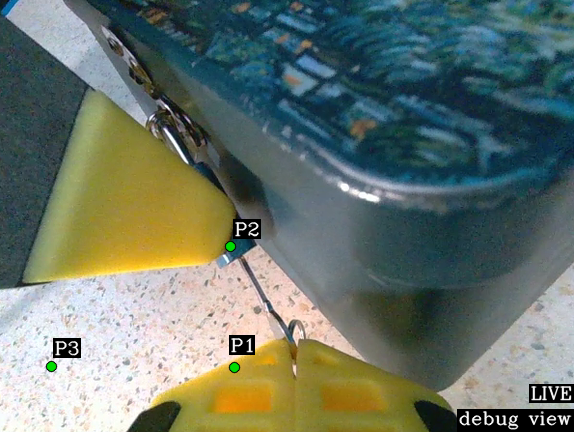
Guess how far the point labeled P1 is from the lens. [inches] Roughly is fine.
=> About 3 in from the camera.
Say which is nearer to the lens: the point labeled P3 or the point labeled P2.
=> The point labeled P2, by the look of it.
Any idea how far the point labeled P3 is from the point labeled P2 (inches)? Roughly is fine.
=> Looks like 6 in.
